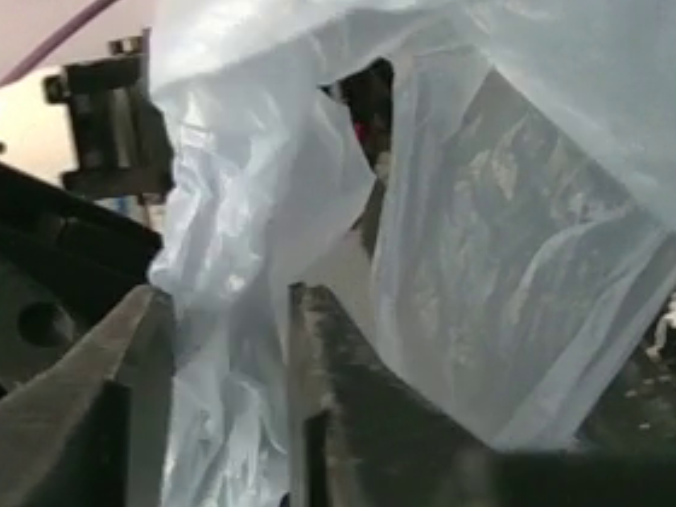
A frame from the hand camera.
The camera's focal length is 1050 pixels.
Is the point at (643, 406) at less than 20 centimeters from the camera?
no

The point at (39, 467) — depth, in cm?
8.0 centimeters

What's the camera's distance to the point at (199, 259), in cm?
14.4 centimeters

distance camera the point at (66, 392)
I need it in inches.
3.9 inches

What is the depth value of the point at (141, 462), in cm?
10.8 centimeters

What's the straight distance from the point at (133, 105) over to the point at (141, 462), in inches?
15.9 inches

